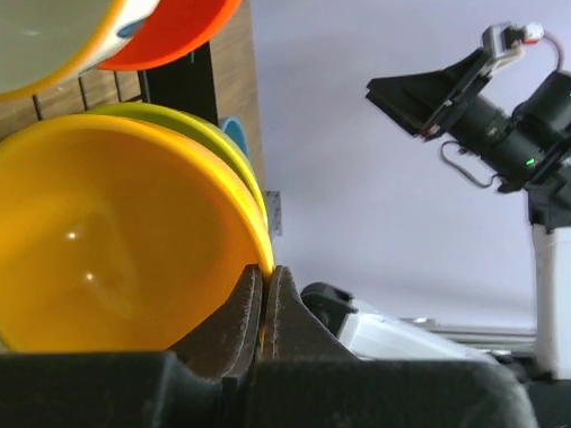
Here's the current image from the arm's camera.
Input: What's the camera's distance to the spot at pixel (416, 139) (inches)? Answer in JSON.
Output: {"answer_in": 29.8}
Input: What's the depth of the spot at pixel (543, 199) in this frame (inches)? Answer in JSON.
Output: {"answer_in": 19.9}
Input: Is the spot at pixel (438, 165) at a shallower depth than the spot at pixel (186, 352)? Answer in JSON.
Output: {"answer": false}
